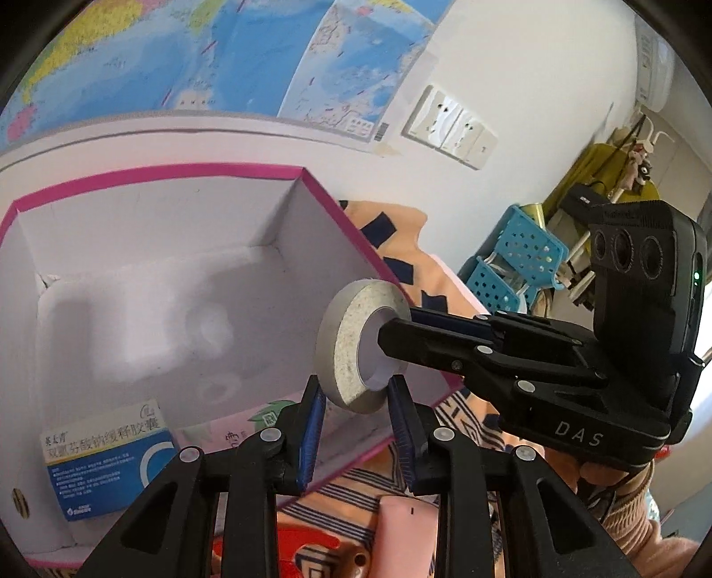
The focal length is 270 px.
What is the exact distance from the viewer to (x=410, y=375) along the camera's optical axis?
7.45 inches

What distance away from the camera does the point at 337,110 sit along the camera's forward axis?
24.3 cm

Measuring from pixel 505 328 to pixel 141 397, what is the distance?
0.25 meters

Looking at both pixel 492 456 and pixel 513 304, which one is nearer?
pixel 492 456

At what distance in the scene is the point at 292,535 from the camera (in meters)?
0.13

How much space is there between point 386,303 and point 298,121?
9.34 inches

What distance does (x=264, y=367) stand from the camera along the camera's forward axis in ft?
0.71

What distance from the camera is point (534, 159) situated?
547 mm

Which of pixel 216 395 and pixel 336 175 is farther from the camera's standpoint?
pixel 336 175

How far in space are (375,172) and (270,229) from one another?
174 millimetres

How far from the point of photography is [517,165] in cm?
52.9

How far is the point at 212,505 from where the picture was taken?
5.8 centimetres

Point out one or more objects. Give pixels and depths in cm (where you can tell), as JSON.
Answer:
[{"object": "tape roll", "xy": [362, 342]}, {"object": "pink box", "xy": [331, 213], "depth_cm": 22.2}]

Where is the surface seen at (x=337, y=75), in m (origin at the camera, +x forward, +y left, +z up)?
(0.205, 0.020, 0.243)

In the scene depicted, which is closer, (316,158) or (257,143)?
(257,143)

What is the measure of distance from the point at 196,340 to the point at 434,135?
1.325 ft

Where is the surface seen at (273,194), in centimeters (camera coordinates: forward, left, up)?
(24.5, 8.3, 11.5)

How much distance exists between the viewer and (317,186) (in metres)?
0.23
